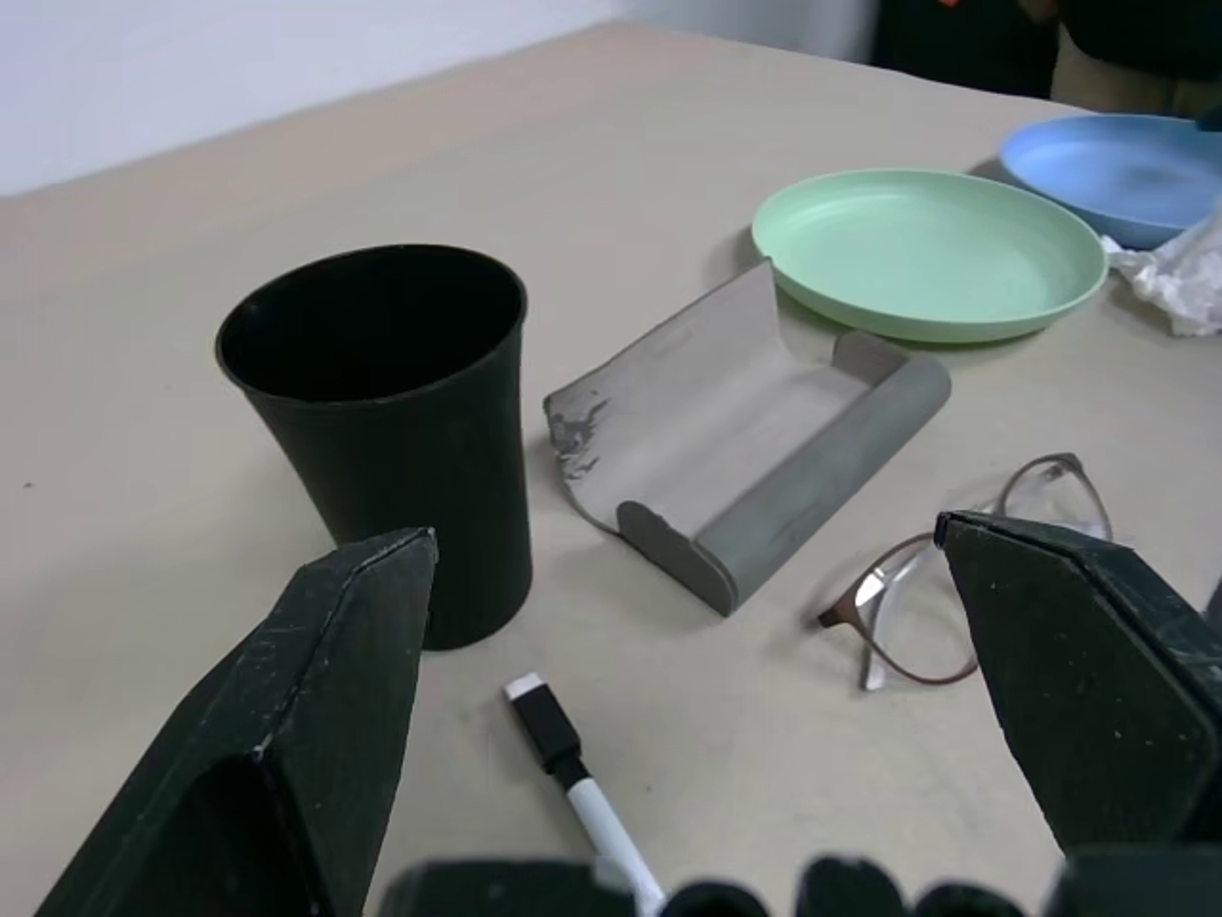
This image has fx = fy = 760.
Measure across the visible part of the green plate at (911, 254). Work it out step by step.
True span ~ 17.8 cm
Edges: (757, 245), (1106, 267)
Apparent span = sqrt((1106 - 757)**2 + (267 - 245)**2) = 350 px
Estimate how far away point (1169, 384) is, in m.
0.347
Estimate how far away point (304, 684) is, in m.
0.065
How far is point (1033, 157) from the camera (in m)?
0.535
